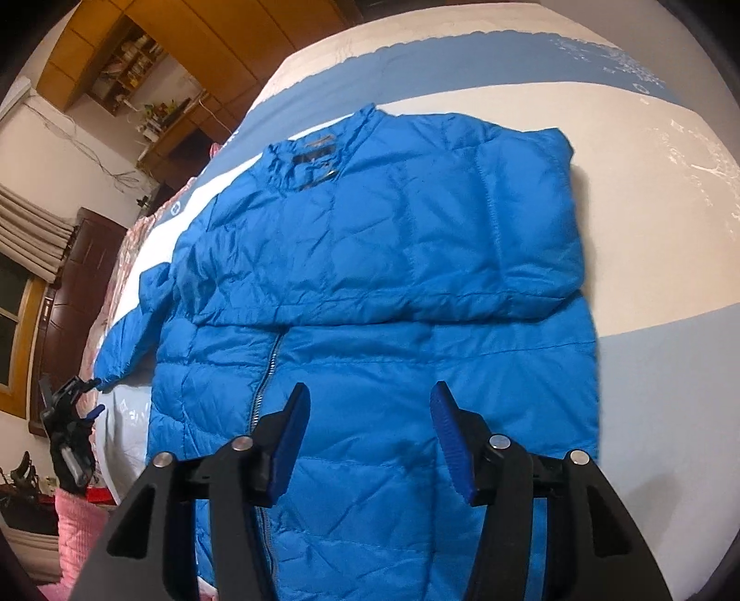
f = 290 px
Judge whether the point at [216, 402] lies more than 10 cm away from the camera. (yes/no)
Yes
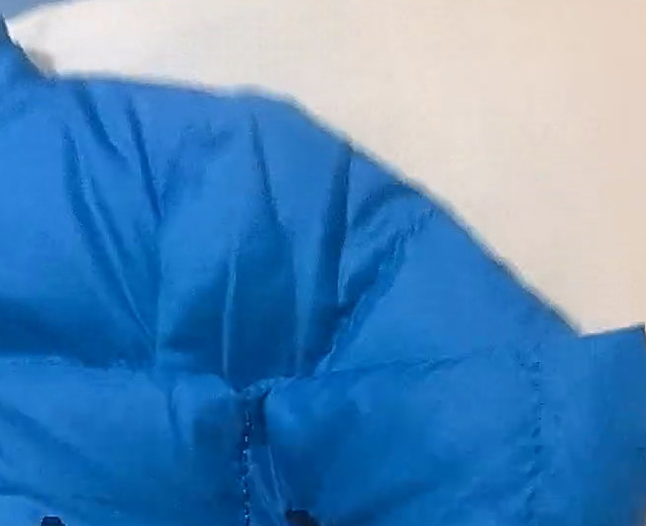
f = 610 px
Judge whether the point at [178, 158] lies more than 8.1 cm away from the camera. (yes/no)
Yes
